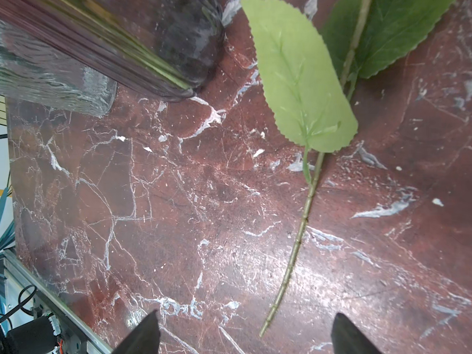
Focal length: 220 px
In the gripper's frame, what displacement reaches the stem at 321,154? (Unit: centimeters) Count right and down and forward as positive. (5, -4, 10)
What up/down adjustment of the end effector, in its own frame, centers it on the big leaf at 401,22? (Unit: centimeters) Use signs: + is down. -11
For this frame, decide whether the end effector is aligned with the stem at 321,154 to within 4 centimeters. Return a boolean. False
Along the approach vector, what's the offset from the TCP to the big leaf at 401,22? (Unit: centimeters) 9
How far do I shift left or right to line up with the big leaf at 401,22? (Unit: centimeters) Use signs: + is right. 8
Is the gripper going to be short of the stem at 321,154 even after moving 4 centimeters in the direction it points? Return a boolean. True
